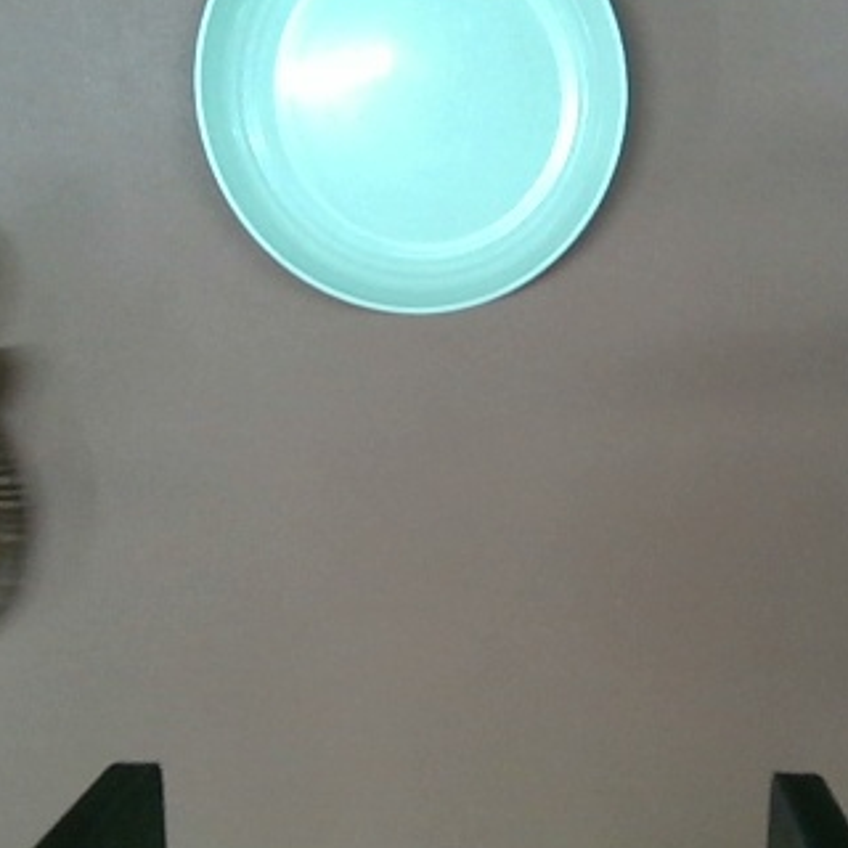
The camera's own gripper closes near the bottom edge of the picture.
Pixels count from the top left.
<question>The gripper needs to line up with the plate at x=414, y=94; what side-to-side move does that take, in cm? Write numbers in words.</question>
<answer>five centimetres to the left</answer>
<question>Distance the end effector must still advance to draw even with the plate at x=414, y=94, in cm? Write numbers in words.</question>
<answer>thirty-four centimetres</answer>
